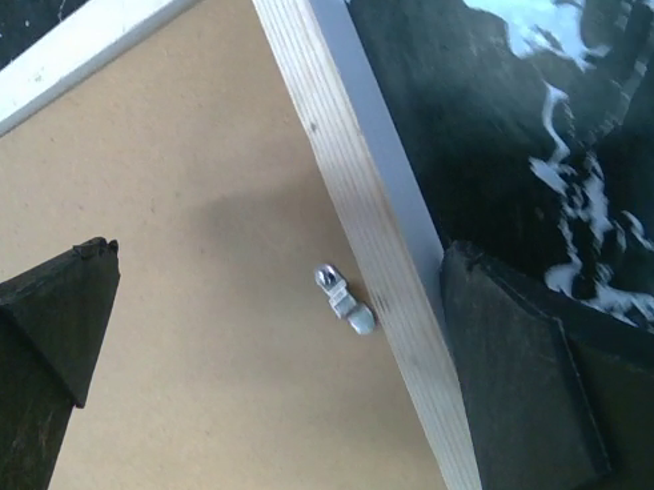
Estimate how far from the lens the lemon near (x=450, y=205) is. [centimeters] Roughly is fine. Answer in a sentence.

I can't tell, because I don't see any lemon.

